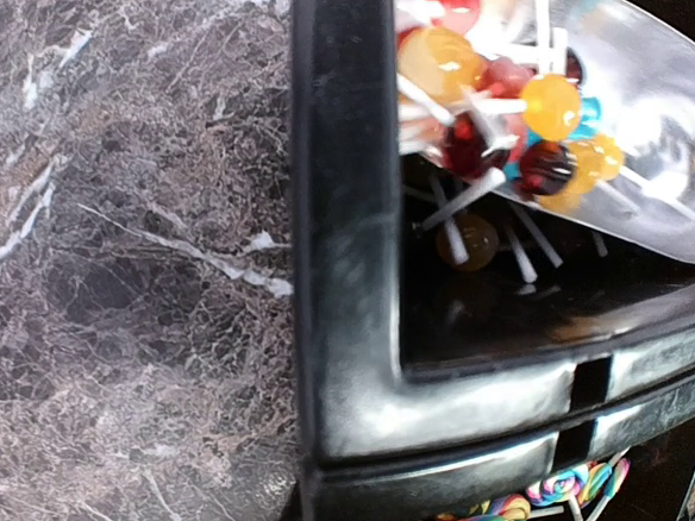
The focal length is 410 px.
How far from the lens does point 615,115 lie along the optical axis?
9.3cm

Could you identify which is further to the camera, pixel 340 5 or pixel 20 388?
pixel 20 388

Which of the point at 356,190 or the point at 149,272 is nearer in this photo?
the point at 356,190

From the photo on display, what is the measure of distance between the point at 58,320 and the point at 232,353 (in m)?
0.08

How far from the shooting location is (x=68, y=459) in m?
0.14

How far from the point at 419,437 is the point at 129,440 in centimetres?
15.8

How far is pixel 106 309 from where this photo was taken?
143 mm

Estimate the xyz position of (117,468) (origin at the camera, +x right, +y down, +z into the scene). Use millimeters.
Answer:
(-101, 93, 145)

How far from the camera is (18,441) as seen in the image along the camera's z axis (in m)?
0.14

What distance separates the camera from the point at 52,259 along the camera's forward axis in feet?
0.45

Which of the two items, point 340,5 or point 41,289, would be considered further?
point 41,289

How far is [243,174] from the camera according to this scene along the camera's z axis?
0.15 meters

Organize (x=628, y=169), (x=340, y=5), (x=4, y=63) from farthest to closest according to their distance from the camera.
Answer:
(x=4, y=63) → (x=628, y=169) → (x=340, y=5)

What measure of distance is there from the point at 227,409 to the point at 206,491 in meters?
0.04

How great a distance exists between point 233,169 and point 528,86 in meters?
0.11

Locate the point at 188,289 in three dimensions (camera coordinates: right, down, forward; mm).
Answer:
(-61, 11, 149)

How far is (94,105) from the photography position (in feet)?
0.45

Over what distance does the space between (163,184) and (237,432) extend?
0.341 feet

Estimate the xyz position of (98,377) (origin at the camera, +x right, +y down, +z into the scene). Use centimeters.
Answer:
(-10.3, 4.9, 14.3)

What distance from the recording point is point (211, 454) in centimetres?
15.3

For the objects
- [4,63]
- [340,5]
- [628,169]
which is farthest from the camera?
[4,63]

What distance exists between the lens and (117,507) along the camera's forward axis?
14.5 centimetres

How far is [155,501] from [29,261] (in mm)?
119
